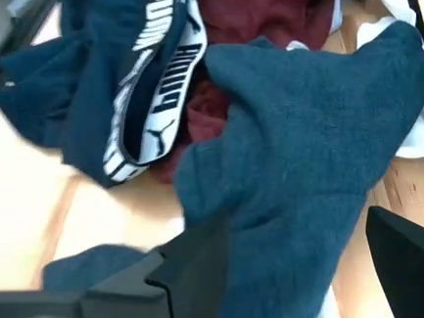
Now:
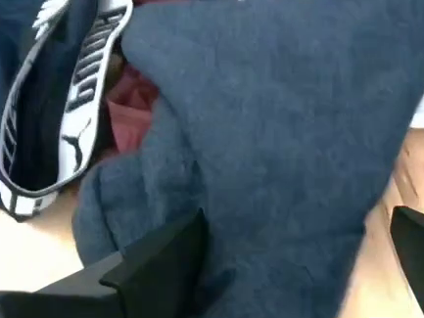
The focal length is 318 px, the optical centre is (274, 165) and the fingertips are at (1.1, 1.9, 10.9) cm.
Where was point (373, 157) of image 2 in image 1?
[376, 155]
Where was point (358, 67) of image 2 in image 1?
[370, 104]
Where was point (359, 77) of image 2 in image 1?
[370, 111]
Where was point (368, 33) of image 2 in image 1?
[378, 85]
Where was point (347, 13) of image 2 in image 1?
[363, 70]
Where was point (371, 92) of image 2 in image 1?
[377, 121]
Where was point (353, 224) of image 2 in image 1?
[361, 190]
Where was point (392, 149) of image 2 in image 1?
[389, 153]
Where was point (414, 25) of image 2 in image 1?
[409, 84]
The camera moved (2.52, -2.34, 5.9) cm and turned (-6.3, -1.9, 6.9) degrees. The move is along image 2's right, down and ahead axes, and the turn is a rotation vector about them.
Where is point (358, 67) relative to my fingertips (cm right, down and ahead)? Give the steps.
Match in image 1: (370, 104)
Lens distortion: small
Corrected for the turn = (370, 104) rotated by (6.3, 1.9, -6.9) degrees = (374, 54)
Disparity in x = 374 − 358 = 16 px
Pixels from centre = 374 − 274 = 100 px
Depth = (focal length × move right − pixels from centre × move ahead) / disparity = (318 × 2.52 − 100 × 5.9) / 16 = (801.36 − 590) / 16 = 211.36 / 16 = 13.2 cm
Right of the camera = (x − centre x) × depth / focal length = (358 − 274) × 13.2 / 318 = 3.5 cm
Down from the camera = (y − centre y) × depth / focal length = (67 − 165) × 13.2 / 318 = -4.1 cm
From the fingertips = (right, down, depth) − fingertips = (3.5, -4.1, 13.2) − (1.1, 1.9, 10.9) = (2.4, -6.0, 2.3) cm
Is that point where the fingertips would close? no
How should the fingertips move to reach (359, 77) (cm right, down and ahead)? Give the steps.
Match in image 1: (370, 111)
Lens distortion: small
Corrected for the turn = (370, 111) rotated by (6.3, 1.9, -6.9) degrees = (375, 61)
Disparity in x = 375 − 359 = 16 px
Pixels from centre = 375 − 274 = 101 px
Depth = (focal length × move right − pixels from centre × move ahead) / disparity = (318 × 2.52 − 101 × 5.9) / 16 = (801.36 − 595.9) / 16 = 205.46 / 16 = 12.8 cm
Right of the camera = (x − centre x) × depth / focal length = (359 − 274) × 12.8 / 318 = 3.4 cm
Down from the camera = (y − centre y) × depth / focal length = (77 − 165) × 12.8 / 318 = -3.5 cm
From the fingertips = (right, down, depth) − fingertips = (3.4, -3.5, 12.8) − (1.1, 1.9, 10.9) = (2.3, -5.4, 1.9) cm
Is that point where the fingertips would close? no
